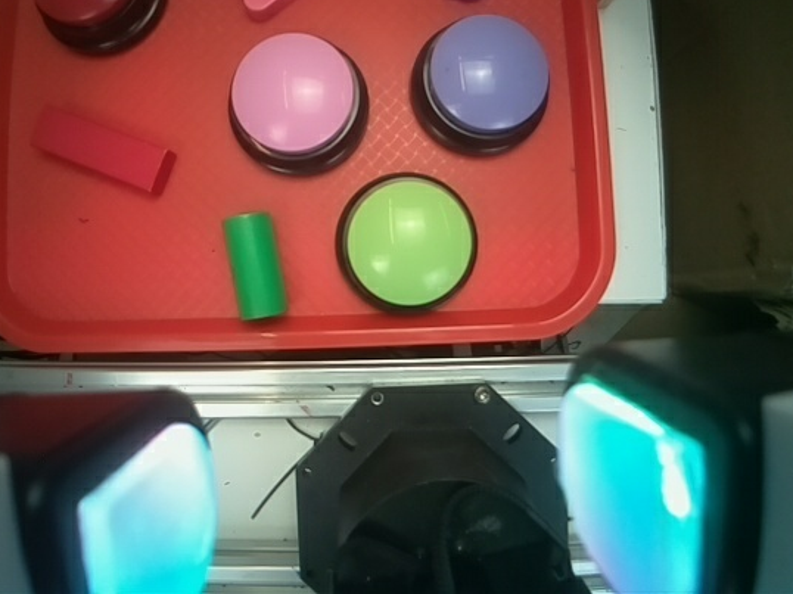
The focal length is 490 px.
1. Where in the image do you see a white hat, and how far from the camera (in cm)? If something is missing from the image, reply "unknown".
unknown
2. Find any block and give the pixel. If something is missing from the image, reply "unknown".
[103, 151]
